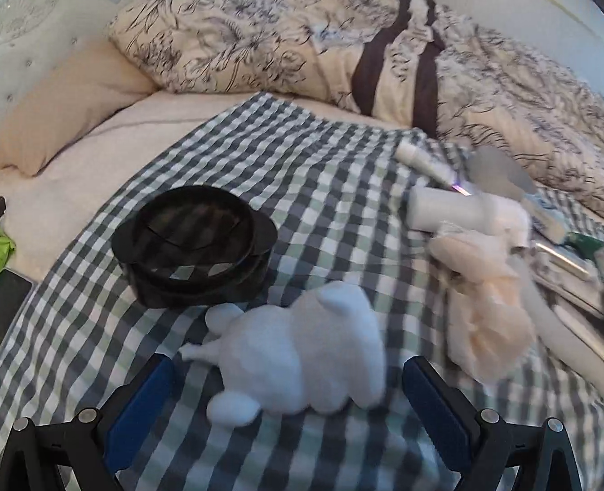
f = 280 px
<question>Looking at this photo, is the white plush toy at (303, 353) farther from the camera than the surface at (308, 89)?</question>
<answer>no</answer>
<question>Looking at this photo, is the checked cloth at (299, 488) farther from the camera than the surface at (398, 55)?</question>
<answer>no</answer>
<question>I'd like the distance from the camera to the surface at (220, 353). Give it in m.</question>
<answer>0.09 m.</answer>
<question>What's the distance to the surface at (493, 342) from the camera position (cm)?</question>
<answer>It's about 10 cm away.</answer>
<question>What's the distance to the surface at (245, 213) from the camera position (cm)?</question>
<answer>Its depth is about 12 cm.</answer>
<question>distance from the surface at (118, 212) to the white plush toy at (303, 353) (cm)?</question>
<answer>Close to 17 cm.</answer>
